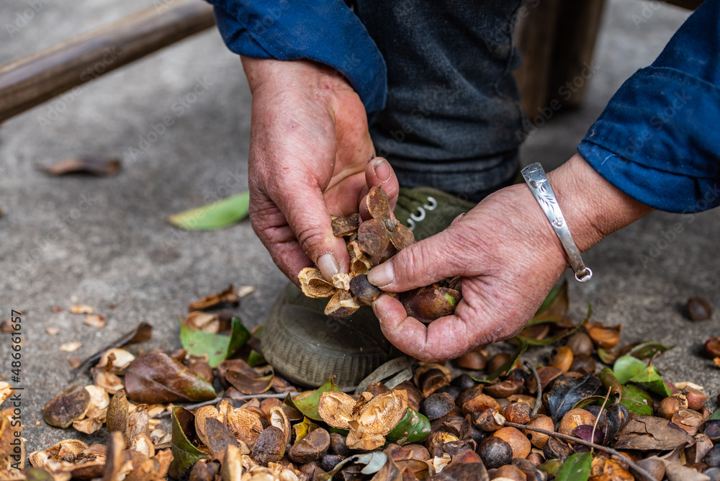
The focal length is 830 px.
Could you tell me how long the dried seed pod located at (430, 302) is in the real world, in m? Return JSON.
Answer: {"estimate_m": 0.038}
Give your best guess for how wide the green rubber shoe located at (356, 333) is. (Unit: m) Return JSON.
Answer: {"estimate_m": 0.091}
For the log: distance between the green rubber shoe located at (356, 333) and the silver bracelet located at (555, 217), in m? Return JSON.
Answer: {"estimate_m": 0.170}
Please report the distance between the lens and the green rubber shoe located at (356, 333). (Unit: m) Return JSON.
Answer: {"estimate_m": 0.590}
